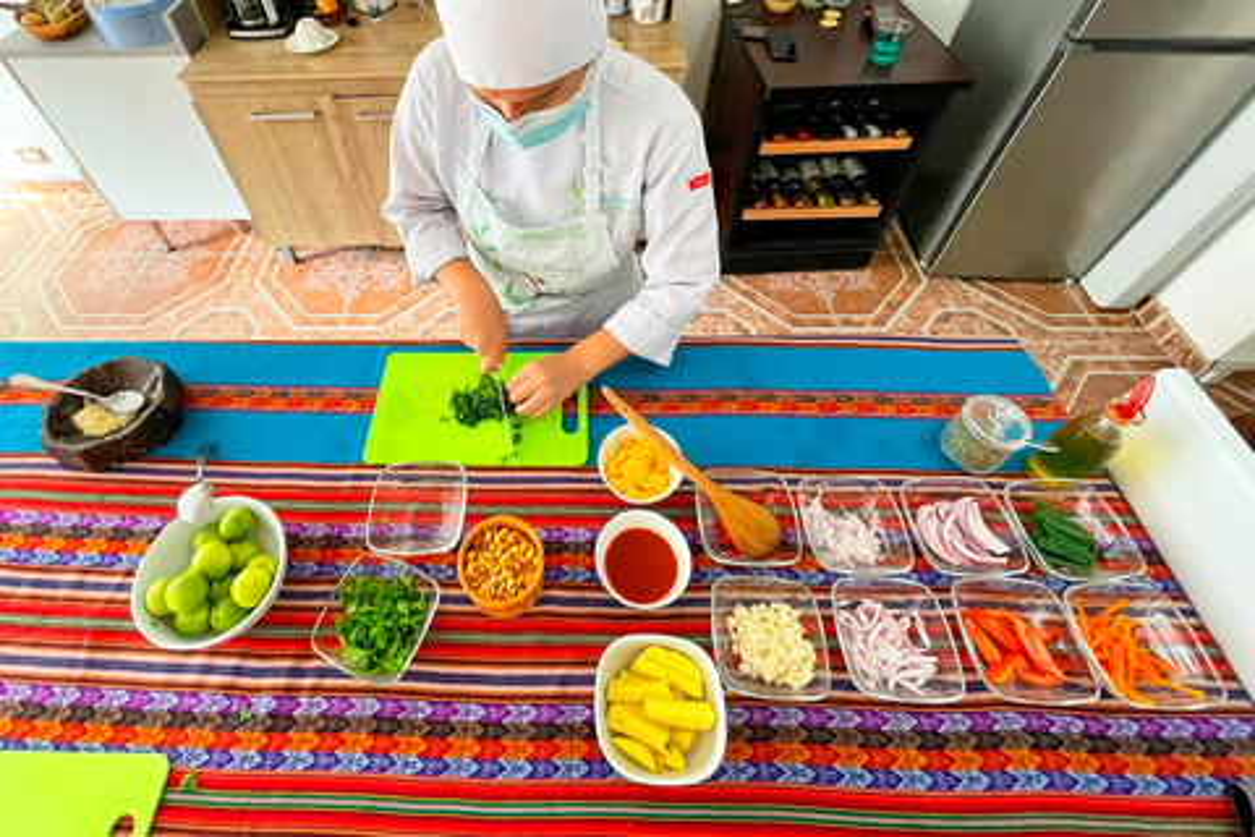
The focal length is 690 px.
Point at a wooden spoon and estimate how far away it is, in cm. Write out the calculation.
Pixel: (722, 500)
Endpoints: (602, 388), (775, 550)
Size in pixels = sqrt((775 - 602)**2 + (550 - 388)**2) = 237 px
True size ~ 29.2 cm
Distance from the camera = focal length * true size / size in pixels = 690 * 29.2 / 237 = 85.0 cm
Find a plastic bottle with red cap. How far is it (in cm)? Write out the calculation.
Pixel: (1091, 438)
Endpoints: (1039, 477), (1154, 391)
Size in pixels = sqrt((1154 - 1039)**2 + (477 - 391)**2) = 144 px
True size ~ 19.1 cm
Distance from the camera = focal length * true size / size in pixels = 690 * 19.1 / 144 = 91.5 cm
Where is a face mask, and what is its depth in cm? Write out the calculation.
Pixel: (534, 121)
Endpoints: (490, 126), (586, 108)
Size in pixels = sqrt((586 - 490)**2 + (126 - 108)**2) = 98 px
True size ~ 11.8 cm
Distance from the camera = focal length * true size / size in pixels = 690 * 11.8 / 98 = 83.1 cm
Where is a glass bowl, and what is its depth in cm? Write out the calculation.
Pixel: (1156, 639)
Endpoints: (1081, 584), (1217, 704)
Size in pixels = sqrt((1217 - 1081)**2 + (704 - 584)**2) = 181 px
True size ~ 22.4 cm
Distance from the camera = focal length * true size / size in pixels = 690 * 22.4 / 181 = 85.4 cm
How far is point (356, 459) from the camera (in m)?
0.969
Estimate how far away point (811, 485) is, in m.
0.944
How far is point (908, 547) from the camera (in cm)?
89.8
